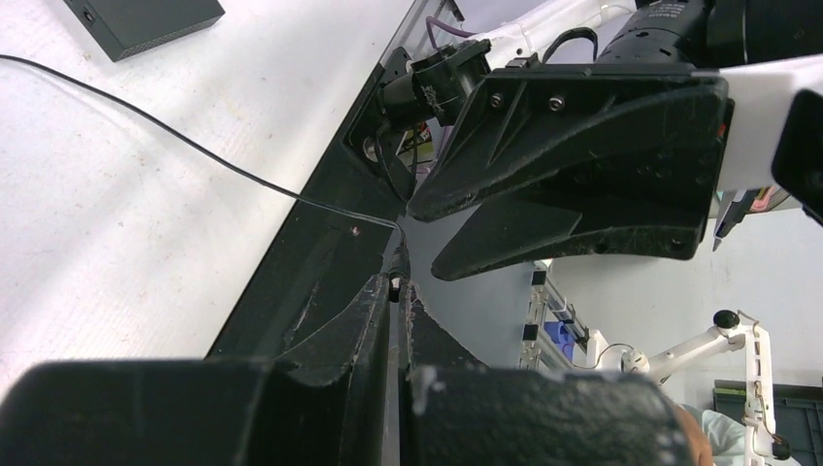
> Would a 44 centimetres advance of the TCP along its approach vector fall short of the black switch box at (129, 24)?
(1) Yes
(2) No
(2)
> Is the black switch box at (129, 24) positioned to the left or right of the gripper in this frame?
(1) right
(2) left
(2)
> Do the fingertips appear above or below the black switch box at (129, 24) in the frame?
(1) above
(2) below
(2)
